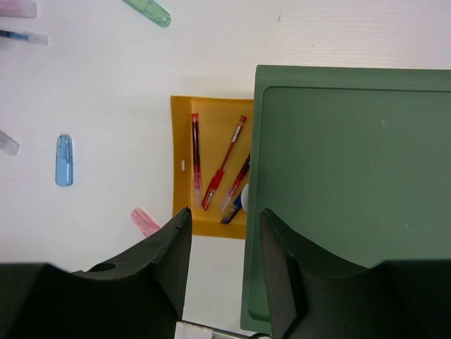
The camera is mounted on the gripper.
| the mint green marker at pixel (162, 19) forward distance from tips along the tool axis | 33.5 cm |
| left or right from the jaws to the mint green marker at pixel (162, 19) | Left |
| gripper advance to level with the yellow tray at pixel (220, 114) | 24.3 cm |
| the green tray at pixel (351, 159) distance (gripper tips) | 8.7 cm |
